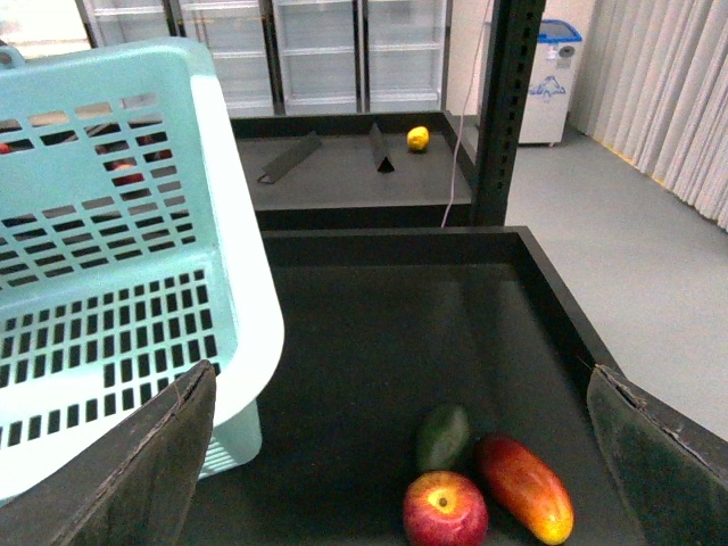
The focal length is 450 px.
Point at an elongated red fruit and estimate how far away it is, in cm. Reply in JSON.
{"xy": [521, 482], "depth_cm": 45.0}
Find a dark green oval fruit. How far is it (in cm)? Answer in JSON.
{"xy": [444, 432], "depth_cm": 50.8}
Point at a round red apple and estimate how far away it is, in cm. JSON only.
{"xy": [446, 512], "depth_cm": 41.3}
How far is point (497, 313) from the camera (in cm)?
76.5
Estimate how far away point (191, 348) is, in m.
0.389
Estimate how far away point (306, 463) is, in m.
0.525
